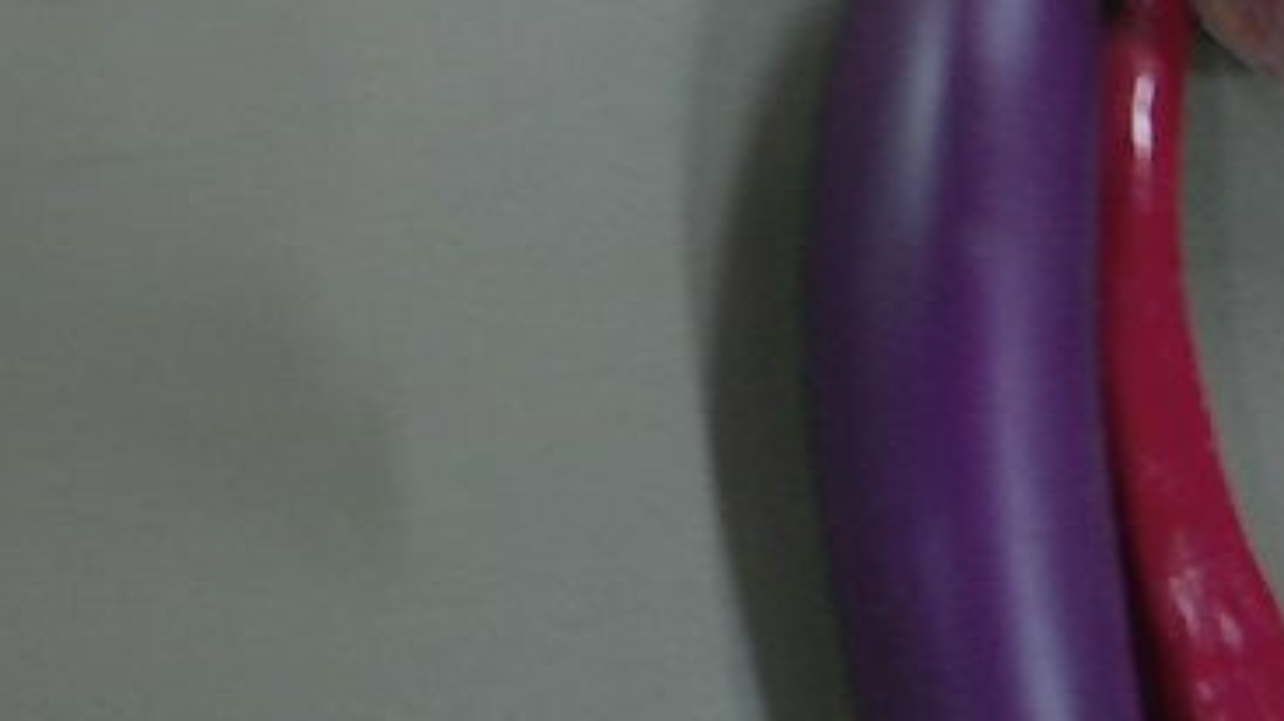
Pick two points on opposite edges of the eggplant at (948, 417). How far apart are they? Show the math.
Real size: about 4.1 cm
Endpoints: (811, 429), (1100, 404)
Size in pixels = sqrt((1100 - 811)^2 + (429 - 404)^2) = 290 px
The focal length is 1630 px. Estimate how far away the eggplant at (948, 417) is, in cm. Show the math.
Distance from the camera = focal length * real size / size in pixels = 1630 * 4.1 / 290 = 23.0 cm
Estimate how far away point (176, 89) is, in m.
0.23
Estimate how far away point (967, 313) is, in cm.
22.2
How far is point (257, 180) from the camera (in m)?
0.24
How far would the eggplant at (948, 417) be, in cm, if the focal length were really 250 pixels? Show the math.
Distance from the camera = focal length * real size / size in pixels = 250 * 4.1 / 290 = 3.5 cm
